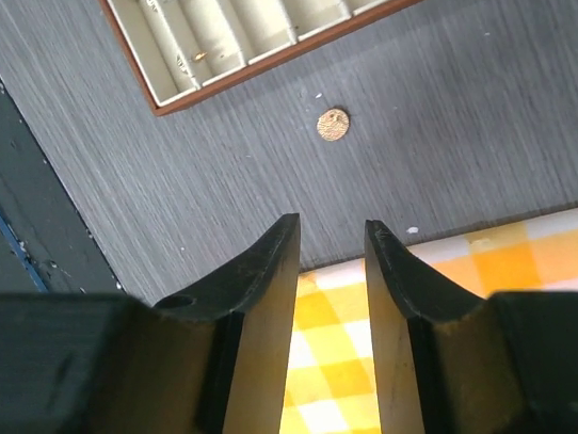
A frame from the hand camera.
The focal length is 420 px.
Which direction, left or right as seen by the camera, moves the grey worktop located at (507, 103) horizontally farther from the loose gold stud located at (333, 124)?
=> right
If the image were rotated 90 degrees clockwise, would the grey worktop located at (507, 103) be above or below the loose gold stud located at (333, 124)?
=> below
